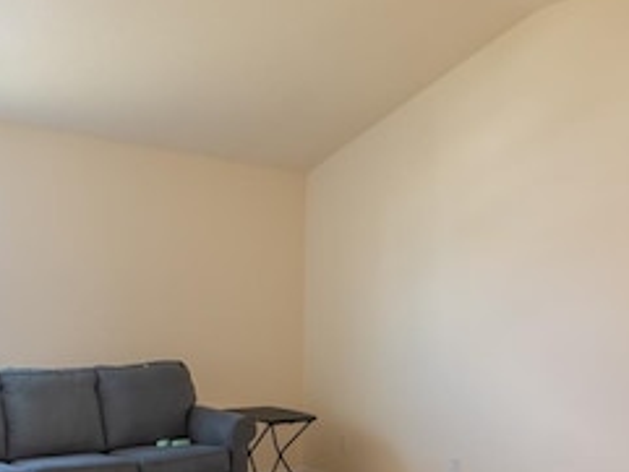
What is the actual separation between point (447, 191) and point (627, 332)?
1.66 m

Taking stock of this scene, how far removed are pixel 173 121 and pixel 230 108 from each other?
0.40 m

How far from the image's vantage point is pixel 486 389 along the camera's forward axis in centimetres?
446

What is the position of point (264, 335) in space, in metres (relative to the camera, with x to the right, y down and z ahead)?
(-0.34, 0.77, 6.11)

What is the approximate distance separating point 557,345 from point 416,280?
4.32 feet

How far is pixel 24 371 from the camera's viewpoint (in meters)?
4.98

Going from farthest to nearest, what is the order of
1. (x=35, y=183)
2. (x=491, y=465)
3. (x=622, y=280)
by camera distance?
1. (x=35, y=183)
2. (x=491, y=465)
3. (x=622, y=280)

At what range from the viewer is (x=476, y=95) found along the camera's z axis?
4.77 metres

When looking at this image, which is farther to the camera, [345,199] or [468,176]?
[345,199]

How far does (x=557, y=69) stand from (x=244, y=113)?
210 cm

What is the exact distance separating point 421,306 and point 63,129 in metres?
2.52

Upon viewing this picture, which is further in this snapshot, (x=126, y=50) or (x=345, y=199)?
(x=345, y=199)

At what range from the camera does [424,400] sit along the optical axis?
495 cm

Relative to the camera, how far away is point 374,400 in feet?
17.8

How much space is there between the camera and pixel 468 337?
464 cm

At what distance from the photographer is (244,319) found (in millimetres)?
6026

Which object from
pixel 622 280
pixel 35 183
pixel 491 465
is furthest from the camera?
pixel 35 183

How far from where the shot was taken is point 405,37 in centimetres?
457

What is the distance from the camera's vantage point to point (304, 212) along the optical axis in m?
6.39

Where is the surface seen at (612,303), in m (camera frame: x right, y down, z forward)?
(1.50, 0.34, 3.71)

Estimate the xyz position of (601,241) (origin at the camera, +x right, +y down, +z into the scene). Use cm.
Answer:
(147, 2, 382)

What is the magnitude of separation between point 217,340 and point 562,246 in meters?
2.82

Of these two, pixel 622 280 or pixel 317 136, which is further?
pixel 317 136
